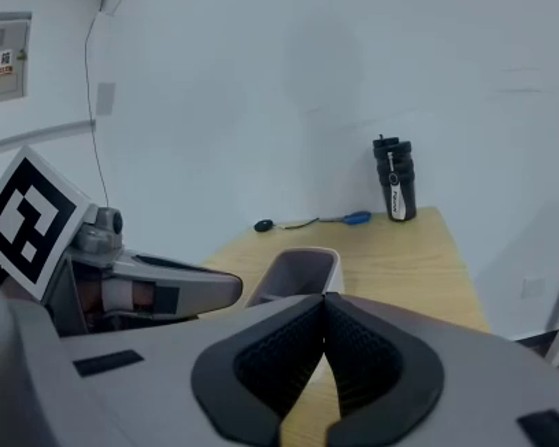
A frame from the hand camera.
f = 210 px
**Question:** I need the actual distance from the spot at (411, 18) to the spot at (243, 343), not the on-screen one.
**Answer:** About 59.4 centimeters, straight-line.

**Question:** From this vantage point, how far off is the spot at (304, 270)?
**Answer:** Around 27.1 centimeters.

**Question:** Estimate the distance from the camera to the spot at (354, 66).
**Answer:** Estimated at 37.4 centimeters.

**Question:** If you measured from the camera, would the spot at (411, 18) or the spot at (243, 343) be closer?
**Answer:** Closer: the spot at (243, 343)

**Question:** Distance, the spot at (358, 162) to the spot at (354, 66)?
**Answer:** The distance is about 23.7 centimeters.

**Question:** At what distance from the camera does the spot at (358, 162) appear?
**Answer:** That's 47.2 centimeters.

